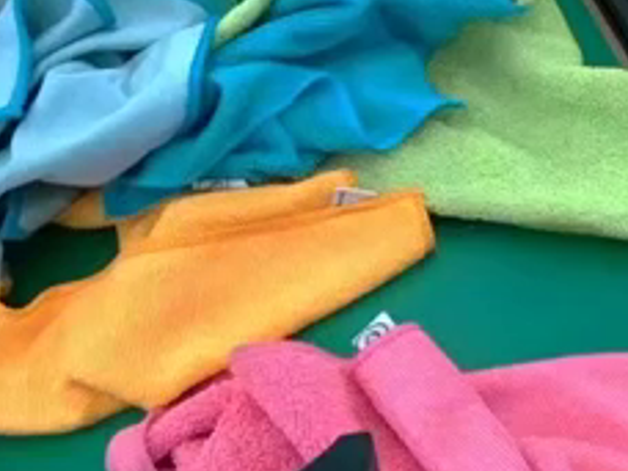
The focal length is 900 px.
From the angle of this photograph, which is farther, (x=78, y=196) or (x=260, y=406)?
(x=78, y=196)

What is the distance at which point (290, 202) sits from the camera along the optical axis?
0.426 meters

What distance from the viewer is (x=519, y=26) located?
0.490 meters

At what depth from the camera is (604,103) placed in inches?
17.40

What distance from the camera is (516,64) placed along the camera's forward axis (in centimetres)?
47.2

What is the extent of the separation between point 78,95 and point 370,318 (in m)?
0.162

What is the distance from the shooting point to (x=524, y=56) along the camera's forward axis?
474 mm

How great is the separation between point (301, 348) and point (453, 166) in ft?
0.410

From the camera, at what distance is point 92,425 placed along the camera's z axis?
1.401 ft

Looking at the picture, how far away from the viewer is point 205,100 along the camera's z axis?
43.2 centimetres

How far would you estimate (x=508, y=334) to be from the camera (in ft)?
1.333

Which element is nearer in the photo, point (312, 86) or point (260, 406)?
point (260, 406)

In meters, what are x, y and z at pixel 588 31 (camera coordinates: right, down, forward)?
(0.156, -0.116, 0.503)

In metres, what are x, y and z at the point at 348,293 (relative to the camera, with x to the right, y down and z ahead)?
(0.017, 0.028, 0.425)

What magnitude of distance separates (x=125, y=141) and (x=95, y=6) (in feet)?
0.247

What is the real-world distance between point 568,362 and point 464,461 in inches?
2.92

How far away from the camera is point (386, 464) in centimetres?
35.8

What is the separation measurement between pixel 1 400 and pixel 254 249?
0.132 metres

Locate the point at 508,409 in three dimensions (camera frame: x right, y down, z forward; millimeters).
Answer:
(84, 74, 372)

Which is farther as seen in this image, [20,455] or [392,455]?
[20,455]

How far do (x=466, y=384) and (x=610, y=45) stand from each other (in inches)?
9.30
